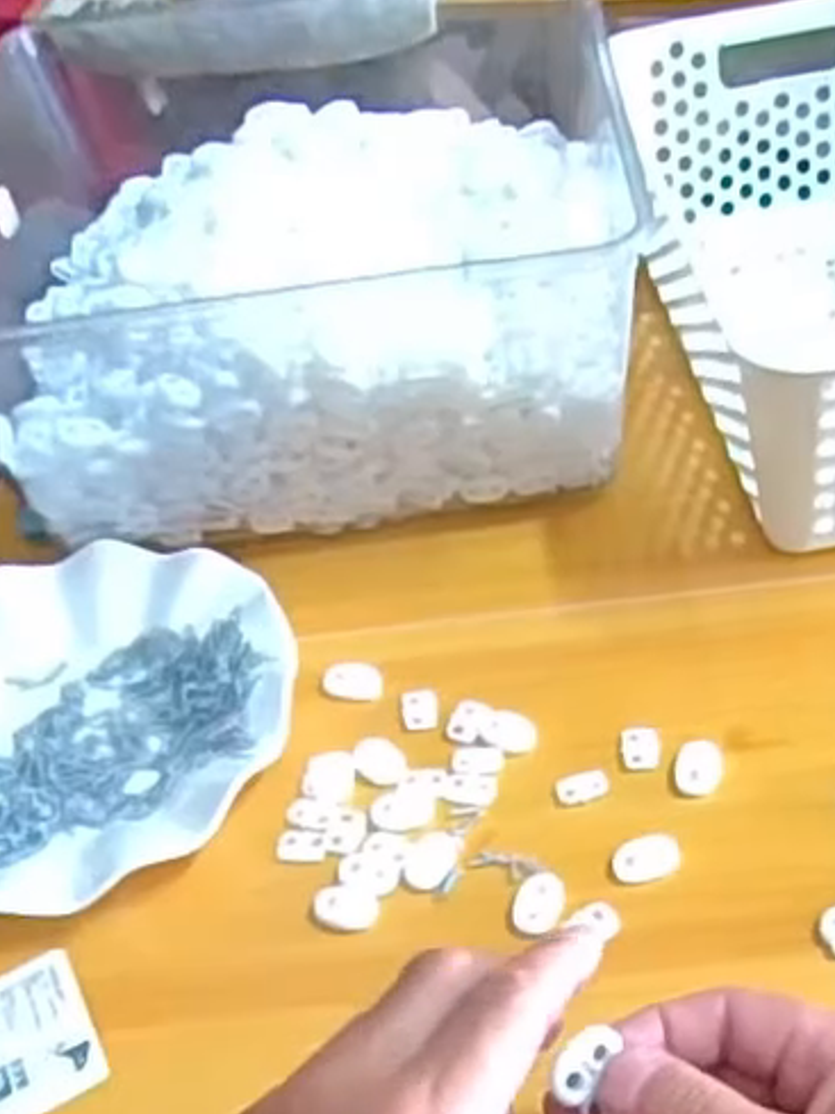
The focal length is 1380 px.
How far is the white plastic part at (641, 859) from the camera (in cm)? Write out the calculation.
Opposite edges: (609, 867), (681, 851)
Actual span ≈ 2.6 cm
Apparent span = √((681 − 609)² + (867 − 851)²) = 74 px
Distance from the camera = focal length × actual span / apparent span = 1380 × 2.6 / 74 = 48.5 cm
